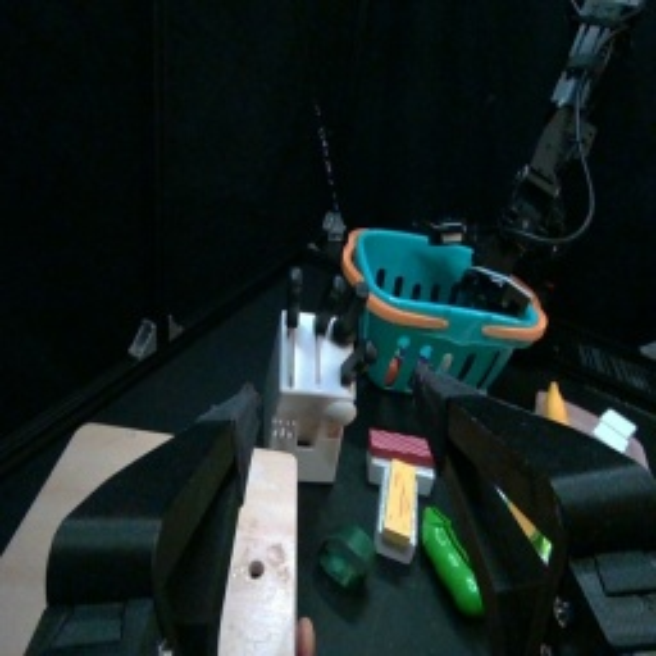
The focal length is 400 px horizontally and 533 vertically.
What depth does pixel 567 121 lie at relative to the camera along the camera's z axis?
1.919 feet

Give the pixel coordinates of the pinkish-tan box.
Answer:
[257, 552]

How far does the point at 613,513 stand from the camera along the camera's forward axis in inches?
2.82

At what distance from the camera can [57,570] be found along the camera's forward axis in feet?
0.22

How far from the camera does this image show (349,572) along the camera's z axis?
353 millimetres
